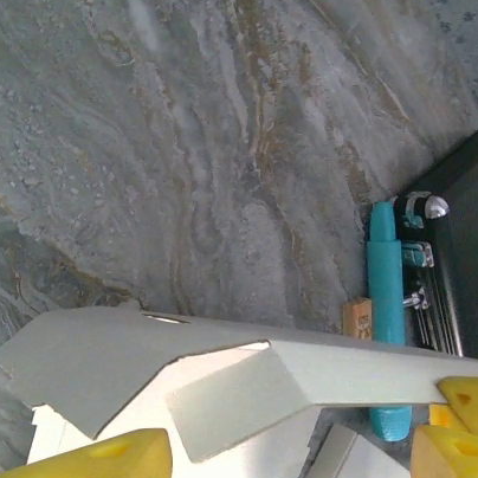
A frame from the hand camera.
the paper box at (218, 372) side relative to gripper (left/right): left
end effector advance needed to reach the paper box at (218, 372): 4.4 cm
